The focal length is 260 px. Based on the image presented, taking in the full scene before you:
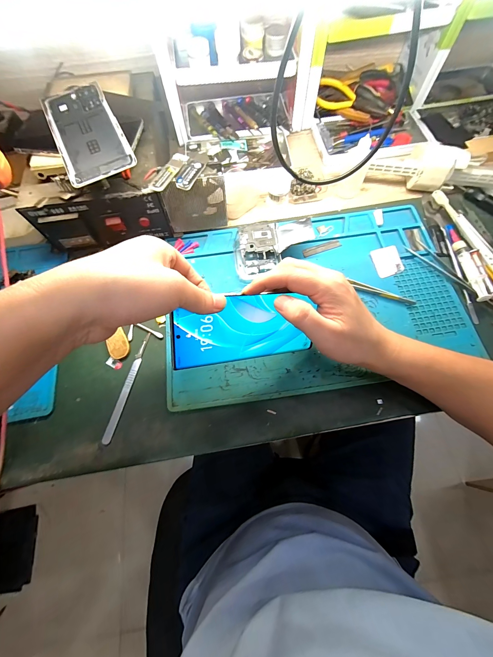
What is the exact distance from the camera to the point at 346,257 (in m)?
0.359

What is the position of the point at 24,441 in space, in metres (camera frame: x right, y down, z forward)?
(-0.243, 0.124, 0.281)

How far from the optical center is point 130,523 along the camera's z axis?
870 millimetres

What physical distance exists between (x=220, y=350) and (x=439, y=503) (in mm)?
1110

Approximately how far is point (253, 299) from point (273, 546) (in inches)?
12.04

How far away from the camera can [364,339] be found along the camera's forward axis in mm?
224

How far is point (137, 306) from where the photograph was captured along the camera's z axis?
15.8 cm

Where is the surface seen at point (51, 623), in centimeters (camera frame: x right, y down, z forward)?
(-60.0, 90.8, 78.7)

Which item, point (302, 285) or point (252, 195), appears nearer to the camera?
point (302, 285)

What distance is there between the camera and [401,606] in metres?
0.232

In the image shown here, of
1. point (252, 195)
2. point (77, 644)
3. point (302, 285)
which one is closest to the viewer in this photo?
point (302, 285)

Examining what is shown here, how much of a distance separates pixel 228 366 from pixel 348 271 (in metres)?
0.209

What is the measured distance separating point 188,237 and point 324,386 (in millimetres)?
276

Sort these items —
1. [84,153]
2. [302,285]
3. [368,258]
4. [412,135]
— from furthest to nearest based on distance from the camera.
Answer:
[412,135]
[368,258]
[84,153]
[302,285]

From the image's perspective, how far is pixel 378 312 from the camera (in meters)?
0.327

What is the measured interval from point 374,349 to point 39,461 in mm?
361

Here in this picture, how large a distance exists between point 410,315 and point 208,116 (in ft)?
1.582

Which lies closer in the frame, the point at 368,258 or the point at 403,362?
the point at 403,362

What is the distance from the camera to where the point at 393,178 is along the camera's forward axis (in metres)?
0.421

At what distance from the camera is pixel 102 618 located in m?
0.790

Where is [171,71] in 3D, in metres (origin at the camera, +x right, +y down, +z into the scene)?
(-0.107, -0.368, 0.367)

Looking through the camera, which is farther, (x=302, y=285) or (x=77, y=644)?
(x=77, y=644)

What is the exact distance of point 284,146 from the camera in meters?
0.440
